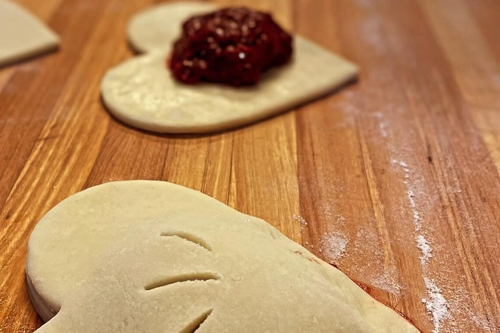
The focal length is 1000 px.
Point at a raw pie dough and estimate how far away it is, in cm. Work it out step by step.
Location: (209, 100)
Edge pixels: (103, 79), (353, 79)
Size in pixels = 353 − 103 = 250 px
Physical size ≈ 10.2 cm
Distance from the camera = focal length × physical size / size in pixels = 1000 × 10.2 / 250 = 40.8 cm
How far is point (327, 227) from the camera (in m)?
0.356
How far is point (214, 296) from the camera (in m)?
0.300
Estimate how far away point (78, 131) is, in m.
0.398
